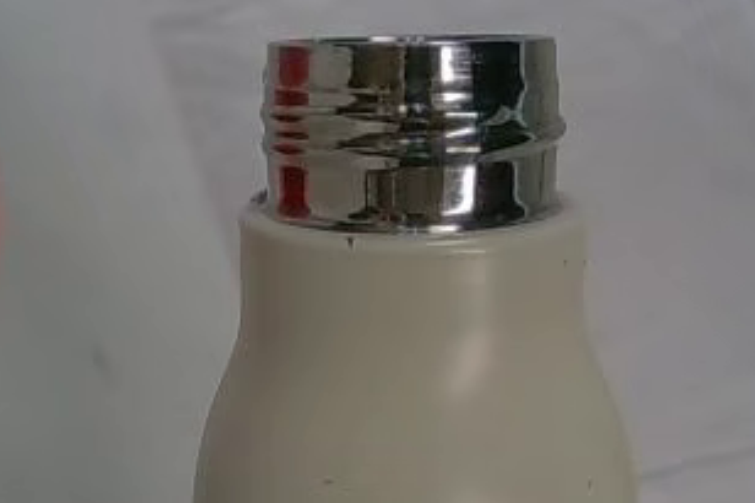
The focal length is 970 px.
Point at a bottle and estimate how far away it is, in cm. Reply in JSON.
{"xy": [413, 496], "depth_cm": 12.0}
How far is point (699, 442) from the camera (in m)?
0.51
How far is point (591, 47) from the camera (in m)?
0.53
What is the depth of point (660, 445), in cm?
51.7
